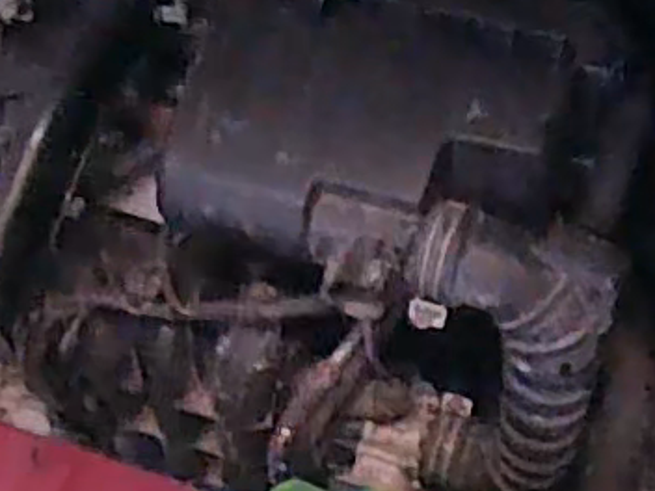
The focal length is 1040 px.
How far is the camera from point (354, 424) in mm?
739

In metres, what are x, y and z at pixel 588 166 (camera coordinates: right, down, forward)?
(0.160, -0.048, 0.624)

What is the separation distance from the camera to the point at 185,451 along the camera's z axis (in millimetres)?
760

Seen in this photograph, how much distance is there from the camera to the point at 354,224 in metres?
0.604

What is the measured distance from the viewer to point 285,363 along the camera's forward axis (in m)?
0.715

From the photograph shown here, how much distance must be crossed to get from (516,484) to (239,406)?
0.661 feet

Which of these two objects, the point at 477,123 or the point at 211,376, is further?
the point at 211,376

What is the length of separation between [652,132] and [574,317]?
25.5 cm

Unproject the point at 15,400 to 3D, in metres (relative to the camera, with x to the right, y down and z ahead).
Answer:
(-0.230, 0.115, 0.800)

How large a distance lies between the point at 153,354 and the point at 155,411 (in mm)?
43

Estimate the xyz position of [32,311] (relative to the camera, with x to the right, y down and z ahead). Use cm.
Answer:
(-19.4, 4.3, 70.9)

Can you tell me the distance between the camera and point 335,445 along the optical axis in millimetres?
734

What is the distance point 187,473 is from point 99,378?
0.305 feet

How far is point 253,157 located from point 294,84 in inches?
1.95

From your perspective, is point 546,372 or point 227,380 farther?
point 227,380

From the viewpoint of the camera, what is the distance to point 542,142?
585mm

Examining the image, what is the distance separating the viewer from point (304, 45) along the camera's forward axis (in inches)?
24.56

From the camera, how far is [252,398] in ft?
2.353

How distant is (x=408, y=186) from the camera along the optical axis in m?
0.590

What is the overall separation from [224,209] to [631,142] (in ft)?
1.074
